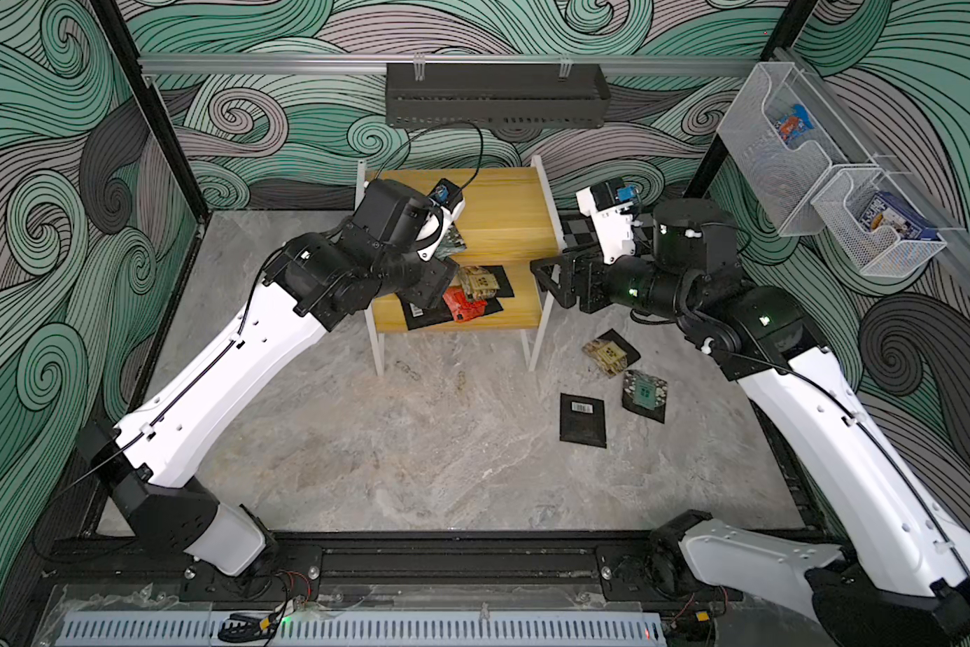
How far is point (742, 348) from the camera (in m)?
0.44
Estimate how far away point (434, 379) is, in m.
0.96
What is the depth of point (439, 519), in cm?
80.1
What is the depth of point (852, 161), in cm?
76.3
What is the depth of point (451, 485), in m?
0.84
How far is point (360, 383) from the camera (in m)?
0.95
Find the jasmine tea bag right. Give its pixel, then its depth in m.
(645, 395), 0.929 m
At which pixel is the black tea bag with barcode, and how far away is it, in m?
(582, 419), 0.905 m
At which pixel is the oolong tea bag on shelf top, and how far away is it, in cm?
(606, 356), 97.6 cm
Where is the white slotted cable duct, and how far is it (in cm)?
(518, 626), 71.0 cm
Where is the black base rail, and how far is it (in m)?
(453, 568), 0.759 m
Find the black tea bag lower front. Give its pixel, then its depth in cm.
(443, 313), 85.2 cm
